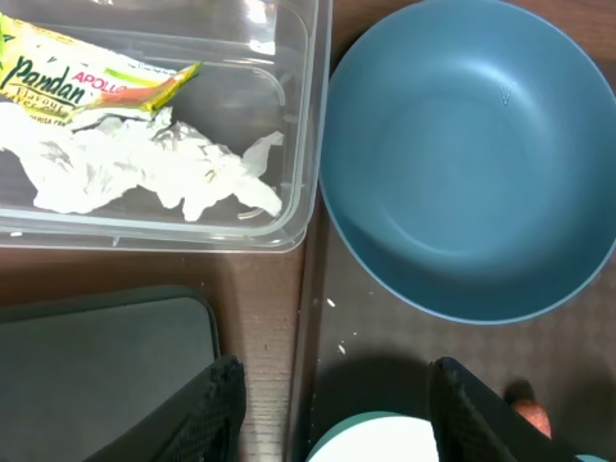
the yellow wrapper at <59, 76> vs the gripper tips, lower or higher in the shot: higher
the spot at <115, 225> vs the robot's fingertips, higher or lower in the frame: higher
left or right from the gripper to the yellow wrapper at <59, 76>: left
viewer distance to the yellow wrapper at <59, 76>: 0.252 m
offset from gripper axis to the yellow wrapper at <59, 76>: left 0.168 m; up 0.047 m
